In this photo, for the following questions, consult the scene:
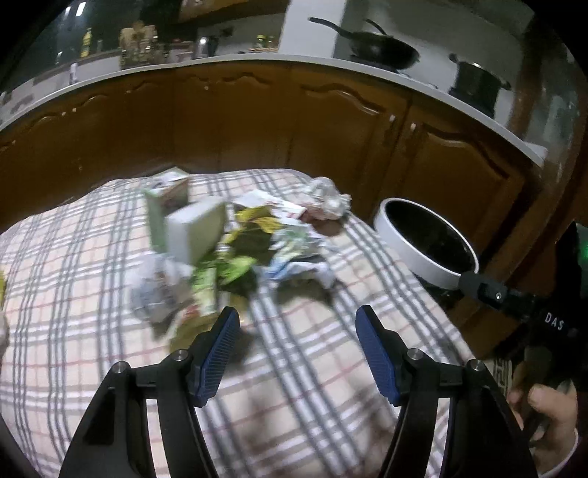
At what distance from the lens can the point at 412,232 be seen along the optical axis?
1.306 ft

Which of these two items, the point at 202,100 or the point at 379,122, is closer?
the point at 379,122

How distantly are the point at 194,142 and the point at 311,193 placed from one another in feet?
3.829

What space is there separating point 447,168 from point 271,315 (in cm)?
68.3

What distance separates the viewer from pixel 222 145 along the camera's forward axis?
1043 mm

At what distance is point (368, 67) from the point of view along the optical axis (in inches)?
20.34

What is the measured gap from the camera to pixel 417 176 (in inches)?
25.26

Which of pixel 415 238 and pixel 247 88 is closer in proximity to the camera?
pixel 415 238

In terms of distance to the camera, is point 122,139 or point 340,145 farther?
point 122,139

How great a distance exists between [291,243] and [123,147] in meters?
1.297

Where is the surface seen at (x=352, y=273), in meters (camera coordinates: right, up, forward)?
(0.068, -0.028, 0.268)

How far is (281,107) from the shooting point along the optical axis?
0.771 m

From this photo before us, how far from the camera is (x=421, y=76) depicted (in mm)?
825

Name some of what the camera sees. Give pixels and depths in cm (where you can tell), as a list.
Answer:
- pale green carton [195,232]: 21.0 cm
- pan [382,52]
- crumpled foil ball [325,199]: 30.7 cm
- checked tablecloth [294,368]: 17.8 cm

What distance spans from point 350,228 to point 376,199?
506mm

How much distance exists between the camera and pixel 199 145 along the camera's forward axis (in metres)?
1.138

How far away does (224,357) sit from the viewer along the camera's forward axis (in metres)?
0.089

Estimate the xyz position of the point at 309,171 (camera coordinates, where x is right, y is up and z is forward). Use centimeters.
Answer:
(5.5, 29.9, 85.8)
